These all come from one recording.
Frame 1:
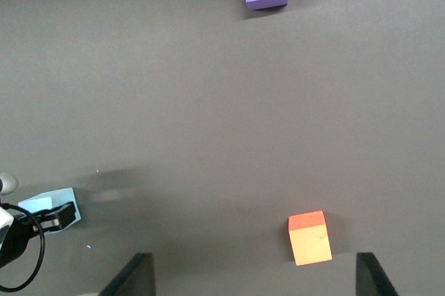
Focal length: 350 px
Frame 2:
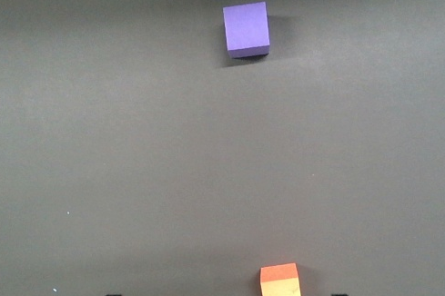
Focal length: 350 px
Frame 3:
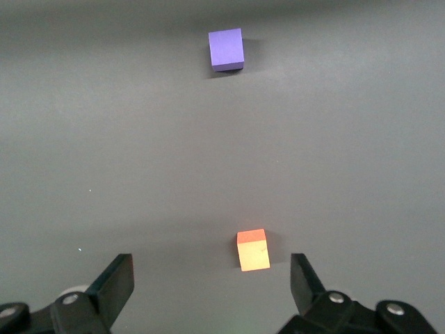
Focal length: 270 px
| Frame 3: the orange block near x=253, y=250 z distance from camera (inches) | 22.7 |
